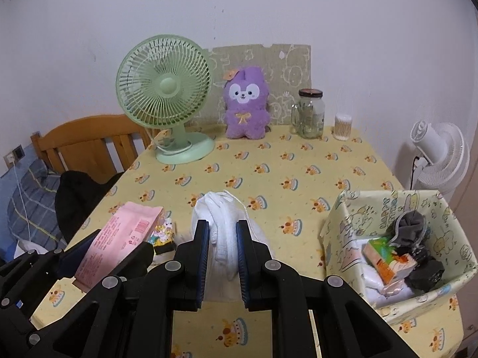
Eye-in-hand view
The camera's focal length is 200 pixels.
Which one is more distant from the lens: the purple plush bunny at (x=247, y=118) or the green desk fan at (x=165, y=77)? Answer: purple plush bunny
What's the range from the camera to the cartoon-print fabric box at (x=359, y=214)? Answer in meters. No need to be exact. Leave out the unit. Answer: 0.22
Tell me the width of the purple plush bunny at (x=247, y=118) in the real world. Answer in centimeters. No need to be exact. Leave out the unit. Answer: 12
